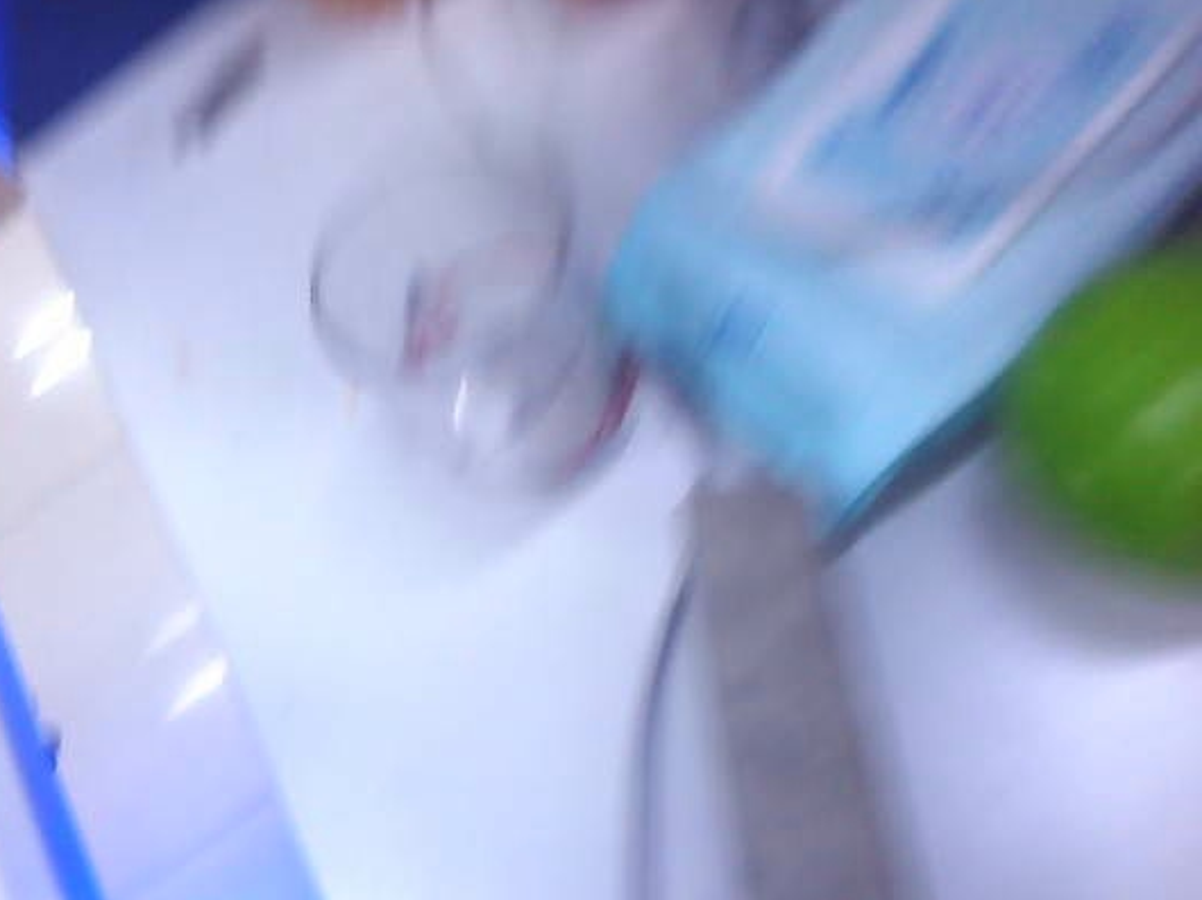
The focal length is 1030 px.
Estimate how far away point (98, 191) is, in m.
0.481
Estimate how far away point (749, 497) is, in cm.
30.7
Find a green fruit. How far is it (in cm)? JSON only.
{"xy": [1103, 402], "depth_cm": 21.9}
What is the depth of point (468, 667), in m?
0.322
